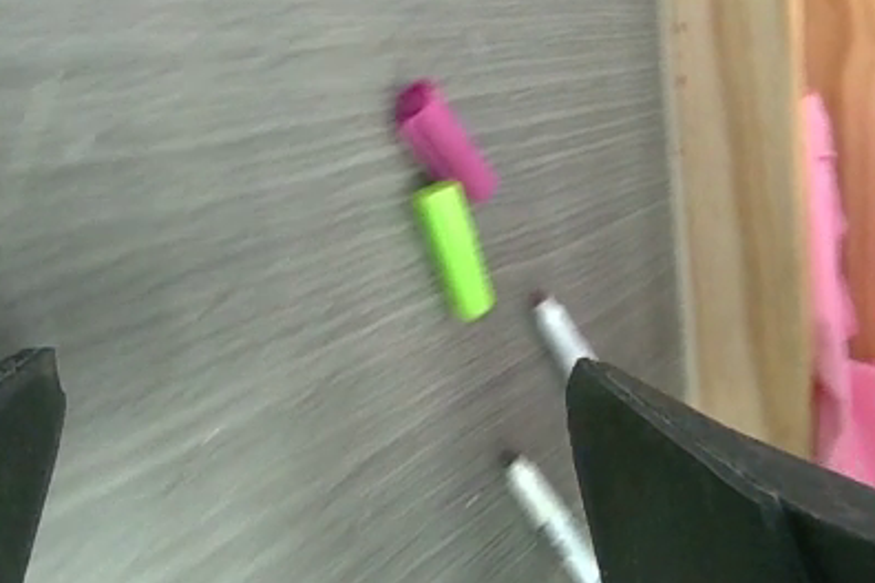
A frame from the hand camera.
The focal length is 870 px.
distance from fingertips to the wooden rack located at (734, 115): 28 centimeters
end effector to the green cap located at (454, 250) axial: 7 centimeters
depth reading for the pink cap located at (445, 140): 23 centimeters
left/right shift for the green cap located at (454, 250): 4 centimeters to the right
the pink cap located at (445, 140) lateral side: Right
